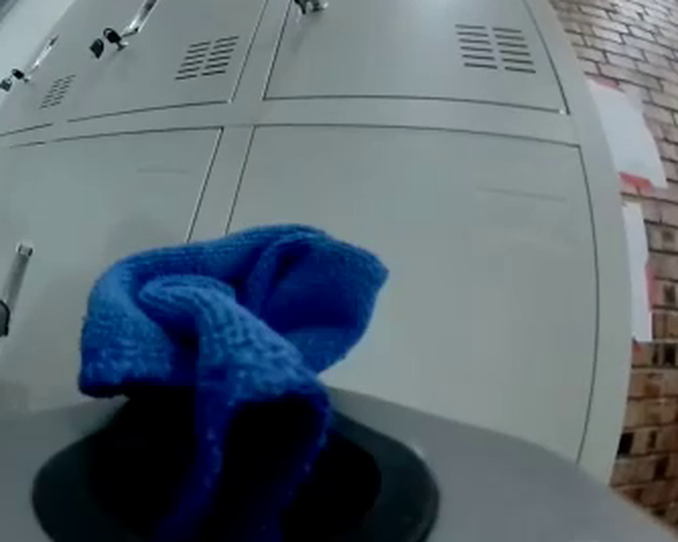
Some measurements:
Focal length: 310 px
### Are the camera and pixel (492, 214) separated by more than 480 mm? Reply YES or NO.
NO.

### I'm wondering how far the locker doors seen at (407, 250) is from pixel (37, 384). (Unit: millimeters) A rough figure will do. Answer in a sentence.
The straight-line distance between pixel (37, 384) and the locker doors seen at (407, 250) is 339 mm.

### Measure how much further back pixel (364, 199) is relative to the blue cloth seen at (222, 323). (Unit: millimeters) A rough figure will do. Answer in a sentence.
The difference in camera distance, pixel (364, 199) minus the blue cloth seen at (222, 323), is 146 mm.

